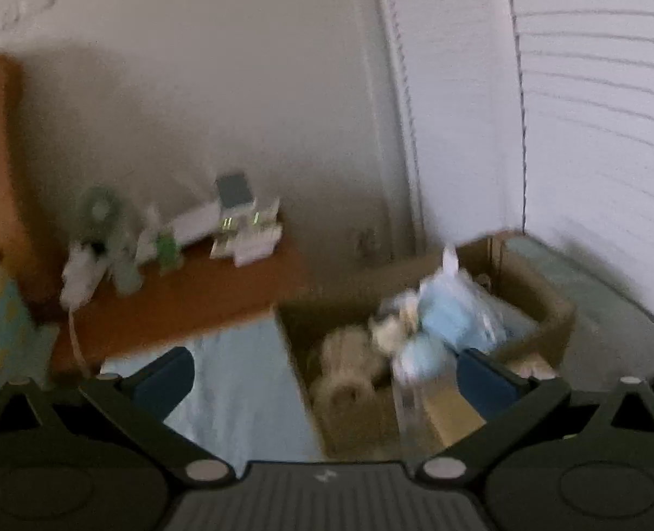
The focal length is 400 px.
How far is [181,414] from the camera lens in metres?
0.348

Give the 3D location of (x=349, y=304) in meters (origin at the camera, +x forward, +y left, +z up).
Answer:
(0.373, -0.021, -0.036)

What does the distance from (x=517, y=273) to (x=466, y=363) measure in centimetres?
25.6

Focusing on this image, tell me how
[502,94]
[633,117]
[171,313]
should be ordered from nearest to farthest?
1. [633,117]
2. [502,94]
3. [171,313]

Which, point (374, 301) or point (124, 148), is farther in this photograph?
point (124, 148)

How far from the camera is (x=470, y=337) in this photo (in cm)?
27.3

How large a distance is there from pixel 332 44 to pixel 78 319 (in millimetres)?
795

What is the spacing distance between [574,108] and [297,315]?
1.221 ft

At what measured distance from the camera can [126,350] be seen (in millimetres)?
553

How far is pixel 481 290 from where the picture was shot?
0.355 meters

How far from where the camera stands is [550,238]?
481 millimetres

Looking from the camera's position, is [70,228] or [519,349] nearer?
[519,349]

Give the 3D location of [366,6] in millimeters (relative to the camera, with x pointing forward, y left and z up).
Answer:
(786, -92, 592)

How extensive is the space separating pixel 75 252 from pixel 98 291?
0.314ft

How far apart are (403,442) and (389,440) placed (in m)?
0.011

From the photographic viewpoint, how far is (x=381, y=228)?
3.517ft

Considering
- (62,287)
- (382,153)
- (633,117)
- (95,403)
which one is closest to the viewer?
(95,403)

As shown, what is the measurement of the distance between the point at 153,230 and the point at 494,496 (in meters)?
0.756

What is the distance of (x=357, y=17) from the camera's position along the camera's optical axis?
0.805m

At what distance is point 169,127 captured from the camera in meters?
0.818

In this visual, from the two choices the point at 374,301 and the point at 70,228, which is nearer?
the point at 374,301

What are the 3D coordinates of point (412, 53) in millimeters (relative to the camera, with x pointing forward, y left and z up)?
(743, -179, 438)

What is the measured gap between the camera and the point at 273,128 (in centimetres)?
88.5
